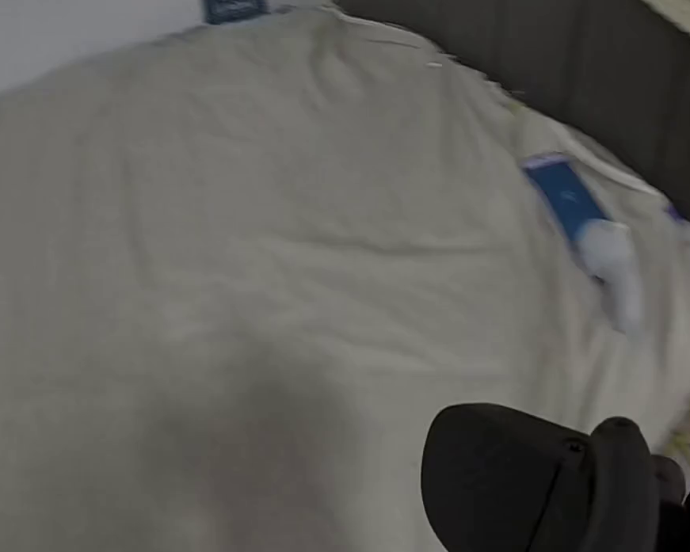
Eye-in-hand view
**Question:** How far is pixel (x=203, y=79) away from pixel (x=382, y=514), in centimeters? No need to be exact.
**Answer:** around 71 centimeters

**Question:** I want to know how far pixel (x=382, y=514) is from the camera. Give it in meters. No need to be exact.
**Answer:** around 0.32 meters

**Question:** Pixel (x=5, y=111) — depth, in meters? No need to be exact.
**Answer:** around 0.64 meters

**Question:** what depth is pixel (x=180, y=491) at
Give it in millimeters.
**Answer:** around 305 millimeters

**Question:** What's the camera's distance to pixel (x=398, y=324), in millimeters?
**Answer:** around 426 millimeters

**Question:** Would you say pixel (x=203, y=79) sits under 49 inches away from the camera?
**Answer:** yes

